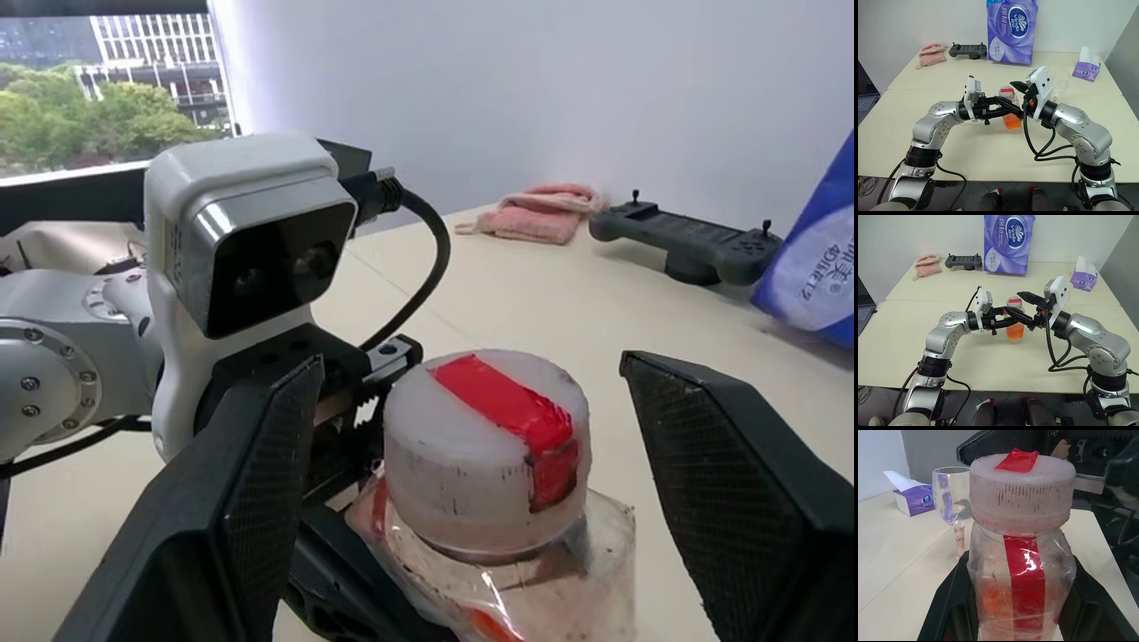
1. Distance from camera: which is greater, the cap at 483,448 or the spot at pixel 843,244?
The spot at pixel 843,244
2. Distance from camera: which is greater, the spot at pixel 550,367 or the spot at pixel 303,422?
The spot at pixel 550,367
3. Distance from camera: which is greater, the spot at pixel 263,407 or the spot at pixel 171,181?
The spot at pixel 171,181
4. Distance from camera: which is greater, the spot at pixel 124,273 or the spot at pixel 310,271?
The spot at pixel 124,273
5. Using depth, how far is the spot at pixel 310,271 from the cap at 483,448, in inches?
3.0 in
